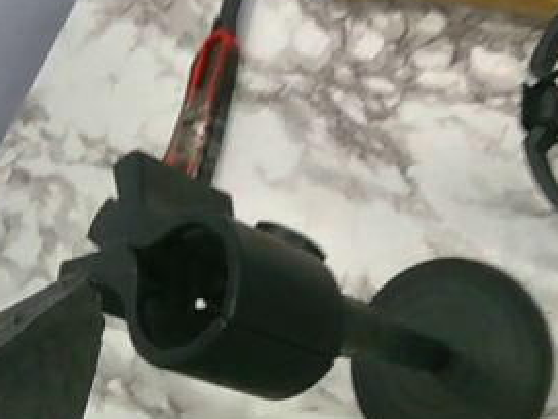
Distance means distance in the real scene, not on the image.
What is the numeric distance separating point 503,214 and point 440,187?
42 mm

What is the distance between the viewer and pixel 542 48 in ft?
0.823

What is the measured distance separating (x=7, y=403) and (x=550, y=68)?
0.192 m

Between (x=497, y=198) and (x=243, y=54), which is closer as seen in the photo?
(x=497, y=198)

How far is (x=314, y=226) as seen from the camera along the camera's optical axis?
494mm

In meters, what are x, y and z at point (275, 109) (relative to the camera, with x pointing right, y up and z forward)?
(-0.001, 0.066, 0.537)

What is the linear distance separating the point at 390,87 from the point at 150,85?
20.0 cm

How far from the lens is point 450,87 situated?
46.9cm

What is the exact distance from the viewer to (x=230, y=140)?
0.550 metres

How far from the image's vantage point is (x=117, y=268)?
24.2 centimetres

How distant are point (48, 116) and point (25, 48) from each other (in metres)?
0.092

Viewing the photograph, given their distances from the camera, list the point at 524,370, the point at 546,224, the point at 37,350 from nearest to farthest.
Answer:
the point at 37,350
the point at 524,370
the point at 546,224

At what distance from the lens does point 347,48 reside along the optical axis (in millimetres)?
518

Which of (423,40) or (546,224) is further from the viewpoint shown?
(423,40)

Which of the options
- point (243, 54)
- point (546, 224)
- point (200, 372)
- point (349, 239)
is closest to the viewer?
point (200, 372)

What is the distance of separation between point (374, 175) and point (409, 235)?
0.150 ft

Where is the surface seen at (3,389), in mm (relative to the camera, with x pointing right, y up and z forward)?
(-38, -25, 116)

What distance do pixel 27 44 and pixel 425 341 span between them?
1.591 ft

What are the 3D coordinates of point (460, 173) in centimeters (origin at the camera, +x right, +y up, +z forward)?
(10.3, 2.0, 44.9)

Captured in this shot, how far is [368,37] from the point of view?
0.512 metres

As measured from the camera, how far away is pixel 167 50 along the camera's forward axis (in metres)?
0.609

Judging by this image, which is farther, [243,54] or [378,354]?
[243,54]

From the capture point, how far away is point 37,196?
64.1cm
